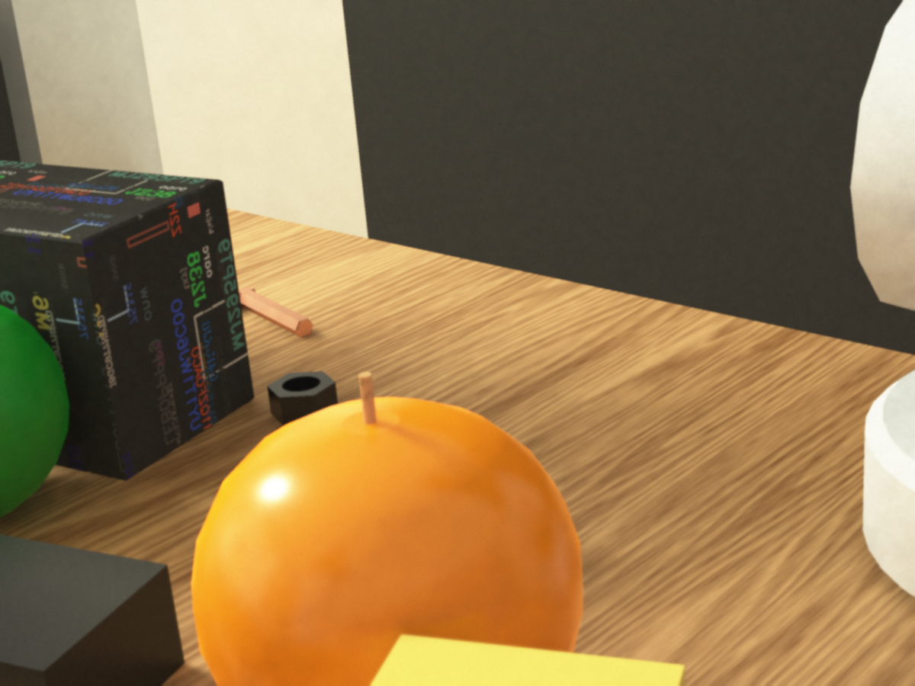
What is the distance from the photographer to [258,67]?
8.908 feet

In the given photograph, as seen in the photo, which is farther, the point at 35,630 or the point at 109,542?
the point at 109,542

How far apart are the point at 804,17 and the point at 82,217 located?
389 millimetres

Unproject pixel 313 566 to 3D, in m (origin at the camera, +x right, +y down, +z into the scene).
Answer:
(-0.026, 0.041, 0.271)

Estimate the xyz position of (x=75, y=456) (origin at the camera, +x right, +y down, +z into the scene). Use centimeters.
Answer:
(-11.6, 3.5, 45.3)

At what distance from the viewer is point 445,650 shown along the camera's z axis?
0.26m

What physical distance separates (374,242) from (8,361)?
25.9cm

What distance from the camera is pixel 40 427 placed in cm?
40.7

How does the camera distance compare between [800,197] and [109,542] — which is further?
[800,197]

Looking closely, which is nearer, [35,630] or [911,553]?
[35,630]

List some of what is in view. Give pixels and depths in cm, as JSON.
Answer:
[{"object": "hex key", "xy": [274, 312], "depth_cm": 55.5}]

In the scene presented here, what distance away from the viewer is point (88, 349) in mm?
432

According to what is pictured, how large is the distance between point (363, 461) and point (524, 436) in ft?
0.57

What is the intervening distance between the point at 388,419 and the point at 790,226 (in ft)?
1.58

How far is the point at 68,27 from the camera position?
2614 millimetres

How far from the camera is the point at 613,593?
366 mm

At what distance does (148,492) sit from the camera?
438mm

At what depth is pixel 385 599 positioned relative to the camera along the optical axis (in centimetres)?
26.8
